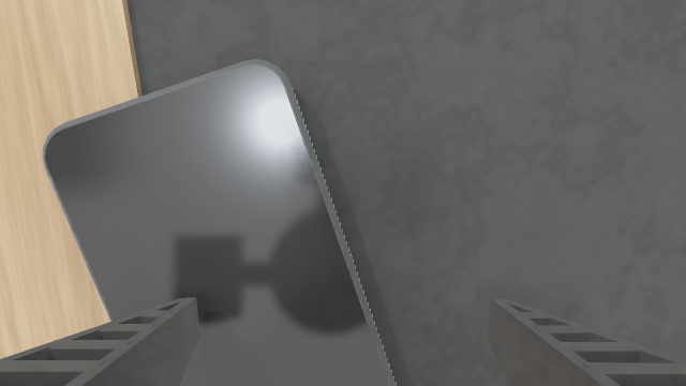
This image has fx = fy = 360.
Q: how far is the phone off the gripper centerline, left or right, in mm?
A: Left by 34mm
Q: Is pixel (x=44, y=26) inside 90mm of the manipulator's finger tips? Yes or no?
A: No
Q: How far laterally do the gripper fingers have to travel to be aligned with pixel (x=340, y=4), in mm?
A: Left by 1mm
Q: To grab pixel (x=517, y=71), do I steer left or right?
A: Right
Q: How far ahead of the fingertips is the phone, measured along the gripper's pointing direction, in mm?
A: Around 8mm
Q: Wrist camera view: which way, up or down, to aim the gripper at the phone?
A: Up
